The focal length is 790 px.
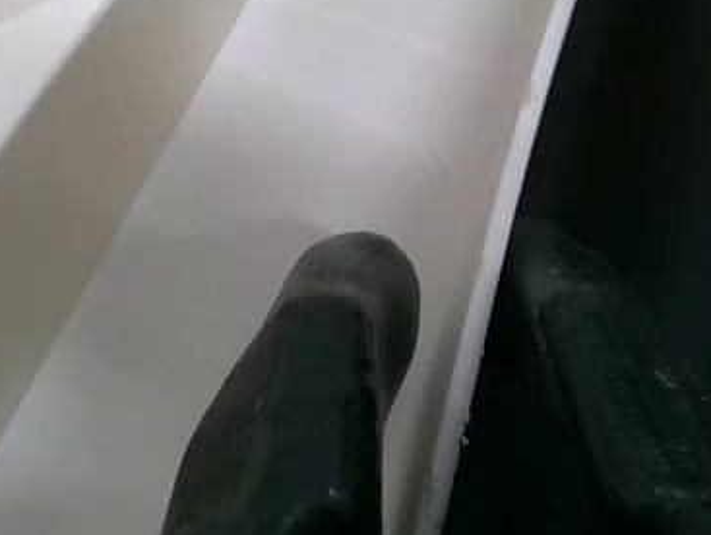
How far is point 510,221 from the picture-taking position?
0.082 meters

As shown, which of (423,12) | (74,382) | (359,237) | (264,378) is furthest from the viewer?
(423,12)

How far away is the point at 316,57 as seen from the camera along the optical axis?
165 millimetres

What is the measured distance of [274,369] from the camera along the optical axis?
6.8cm

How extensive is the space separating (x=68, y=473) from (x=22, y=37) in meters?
0.101

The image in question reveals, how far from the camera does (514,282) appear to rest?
0.252ft

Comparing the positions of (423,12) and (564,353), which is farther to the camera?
(423,12)

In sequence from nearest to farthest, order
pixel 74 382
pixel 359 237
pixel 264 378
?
1. pixel 264 378
2. pixel 359 237
3. pixel 74 382

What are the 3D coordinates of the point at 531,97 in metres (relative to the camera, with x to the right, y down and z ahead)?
(0.021, -0.021, 0.093)

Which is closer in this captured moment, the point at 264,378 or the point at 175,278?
the point at 264,378

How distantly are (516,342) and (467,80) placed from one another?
0.294ft

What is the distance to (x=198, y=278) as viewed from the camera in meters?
0.137

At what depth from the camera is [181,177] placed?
5.82 inches

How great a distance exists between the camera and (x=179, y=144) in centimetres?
15.2

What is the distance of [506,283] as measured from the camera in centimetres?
7.8

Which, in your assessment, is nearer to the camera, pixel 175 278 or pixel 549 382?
pixel 549 382

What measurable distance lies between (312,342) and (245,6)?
0.122m

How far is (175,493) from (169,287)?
7.3 cm

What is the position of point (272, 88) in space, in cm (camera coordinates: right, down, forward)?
(-1.7, -3.7, 16.1)

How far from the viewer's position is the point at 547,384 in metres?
0.069

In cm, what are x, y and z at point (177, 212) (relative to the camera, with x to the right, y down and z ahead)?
(-3.3, -1.0, 14.4)

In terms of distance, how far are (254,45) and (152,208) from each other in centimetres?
4.6
